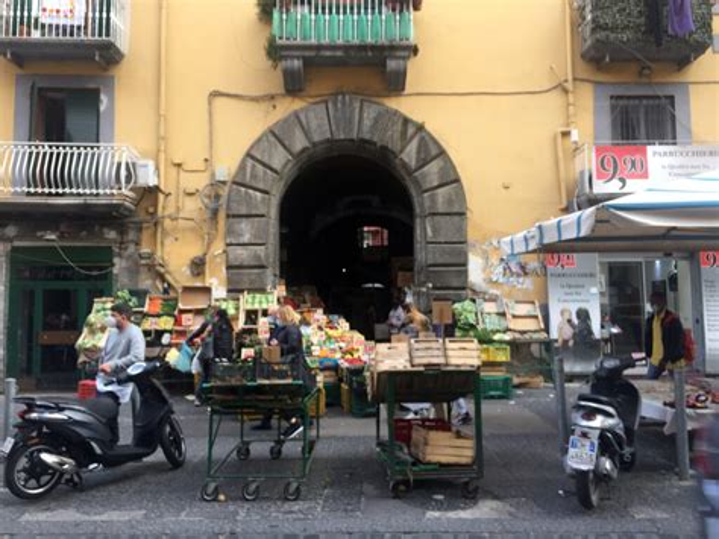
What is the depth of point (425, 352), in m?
5.824
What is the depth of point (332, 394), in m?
10.539
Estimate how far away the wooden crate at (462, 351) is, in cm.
584.8
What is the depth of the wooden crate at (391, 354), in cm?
594.1
